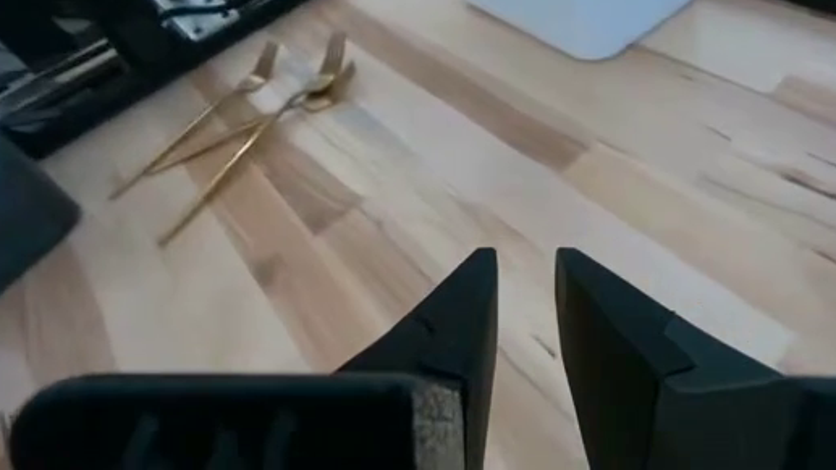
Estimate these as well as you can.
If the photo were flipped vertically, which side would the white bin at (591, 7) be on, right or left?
Right.

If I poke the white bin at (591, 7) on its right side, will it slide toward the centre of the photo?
Yes.

